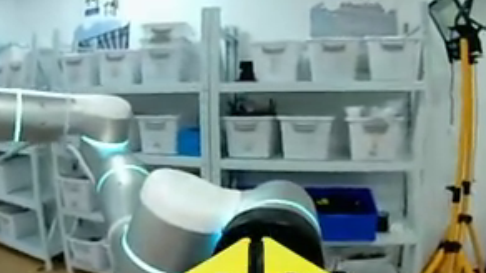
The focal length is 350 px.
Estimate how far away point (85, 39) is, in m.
2.667
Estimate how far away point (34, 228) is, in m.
2.543
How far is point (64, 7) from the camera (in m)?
2.745
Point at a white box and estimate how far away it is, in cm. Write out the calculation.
Pixel: (305, 134)
Edges: (281, 137), (328, 138)
Size in pixels = sqrt((328 - 281)**2 + (138 - 137)**2) = 47 px
Real size ~ 24.5 cm
Depth = focal length * real size / size in pixels = 350 * 24.5 / 47 = 182.4 cm
